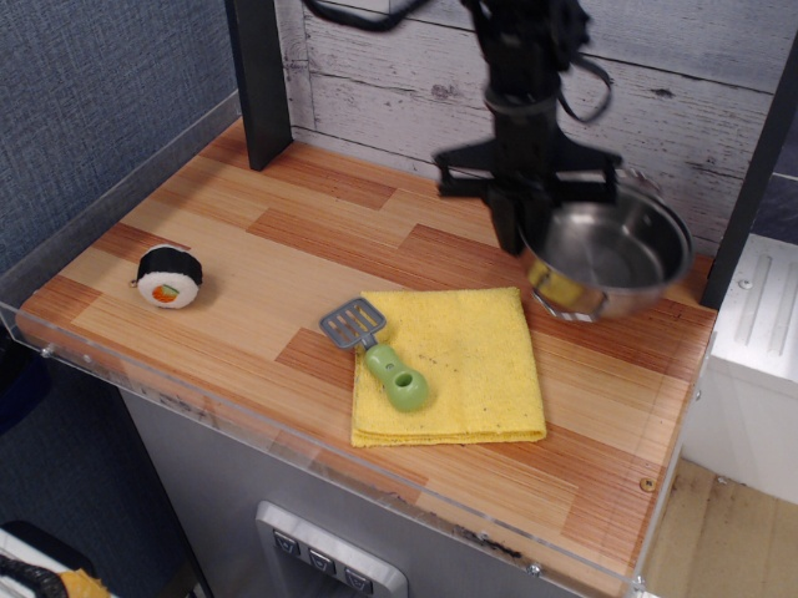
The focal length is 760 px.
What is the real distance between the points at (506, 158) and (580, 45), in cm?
6.8
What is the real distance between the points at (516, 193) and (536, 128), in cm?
5.2
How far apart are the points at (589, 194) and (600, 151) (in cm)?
2.5
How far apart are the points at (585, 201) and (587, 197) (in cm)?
0.3
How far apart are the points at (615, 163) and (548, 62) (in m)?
0.070
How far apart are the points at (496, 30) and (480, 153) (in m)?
0.081
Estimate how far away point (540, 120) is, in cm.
38.5
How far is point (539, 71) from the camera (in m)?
0.362
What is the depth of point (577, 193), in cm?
42.4
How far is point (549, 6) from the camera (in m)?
0.334
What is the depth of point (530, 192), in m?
0.430
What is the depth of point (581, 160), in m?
0.410
